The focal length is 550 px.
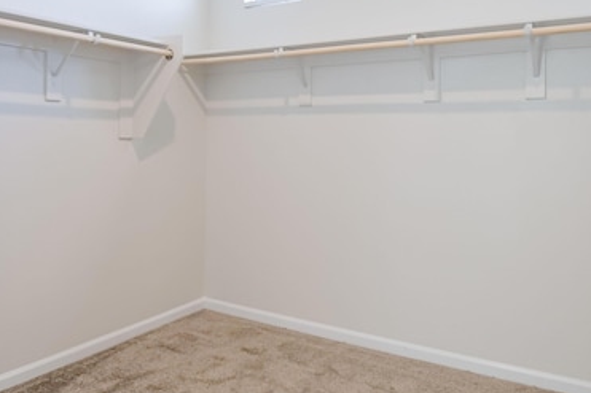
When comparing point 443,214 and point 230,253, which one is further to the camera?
point 230,253

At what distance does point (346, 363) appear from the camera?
299 cm

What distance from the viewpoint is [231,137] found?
3620mm

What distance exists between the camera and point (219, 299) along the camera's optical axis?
3788 millimetres

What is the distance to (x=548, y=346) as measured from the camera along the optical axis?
272 centimetres

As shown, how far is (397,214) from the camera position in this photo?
3058 millimetres

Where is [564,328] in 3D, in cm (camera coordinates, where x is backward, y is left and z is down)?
(-268, -127, 61)

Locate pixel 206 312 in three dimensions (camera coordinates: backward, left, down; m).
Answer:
(-3.78, 0.60, 0.77)

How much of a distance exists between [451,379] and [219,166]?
1.91m

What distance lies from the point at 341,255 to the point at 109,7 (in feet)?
6.44

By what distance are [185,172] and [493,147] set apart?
192 centimetres

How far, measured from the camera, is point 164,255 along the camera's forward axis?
3.50 m

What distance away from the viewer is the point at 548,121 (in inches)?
103

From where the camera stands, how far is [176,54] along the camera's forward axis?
3.00 meters

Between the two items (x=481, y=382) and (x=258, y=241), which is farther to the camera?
(x=258, y=241)

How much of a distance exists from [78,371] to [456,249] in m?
2.03

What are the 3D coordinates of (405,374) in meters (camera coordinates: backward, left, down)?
(-2.87, -0.55, 0.89)

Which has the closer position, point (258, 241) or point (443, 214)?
point (443, 214)

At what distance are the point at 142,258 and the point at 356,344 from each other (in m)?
1.36

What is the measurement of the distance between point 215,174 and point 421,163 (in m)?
1.44

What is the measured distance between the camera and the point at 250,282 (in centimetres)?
364
